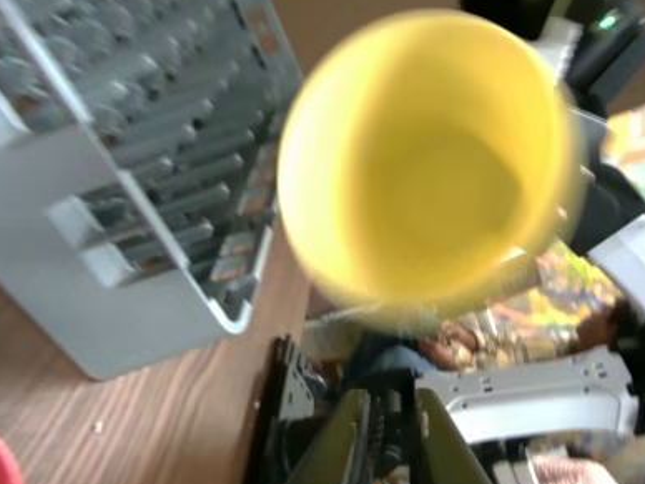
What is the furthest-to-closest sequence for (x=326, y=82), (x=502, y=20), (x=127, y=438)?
(x=127, y=438) > (x=502, y=20) > (x=326, y=82)

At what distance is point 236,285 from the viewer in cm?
39.5

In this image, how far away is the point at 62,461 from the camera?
341mm

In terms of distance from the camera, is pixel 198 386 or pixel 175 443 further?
pixel 198 386

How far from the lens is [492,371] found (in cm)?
48.5

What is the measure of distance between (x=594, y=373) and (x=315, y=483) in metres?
0.464

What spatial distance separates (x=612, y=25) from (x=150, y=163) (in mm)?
317

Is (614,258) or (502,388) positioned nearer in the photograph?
(614,258)

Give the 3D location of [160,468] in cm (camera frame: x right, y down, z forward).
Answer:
(-11.5, 16.4, 41.5)

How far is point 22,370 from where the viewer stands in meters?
0.334

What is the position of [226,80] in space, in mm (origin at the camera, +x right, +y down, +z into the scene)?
(-98, -170, 581)

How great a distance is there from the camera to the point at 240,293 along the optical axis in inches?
15.41

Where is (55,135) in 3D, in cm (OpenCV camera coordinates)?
(-12.9, -5.2, 28.1)

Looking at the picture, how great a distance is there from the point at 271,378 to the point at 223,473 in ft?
0.480

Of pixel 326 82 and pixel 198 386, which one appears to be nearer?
pixel 326 82

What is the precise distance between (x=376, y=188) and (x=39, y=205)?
21.3 cm

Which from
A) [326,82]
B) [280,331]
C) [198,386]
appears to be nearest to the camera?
[326,82]

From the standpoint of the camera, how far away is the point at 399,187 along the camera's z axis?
166mm

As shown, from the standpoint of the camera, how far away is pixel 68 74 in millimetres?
405

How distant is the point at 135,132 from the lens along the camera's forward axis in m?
0.465

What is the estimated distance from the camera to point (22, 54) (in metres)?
0.260

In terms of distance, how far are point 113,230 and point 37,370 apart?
100 mm
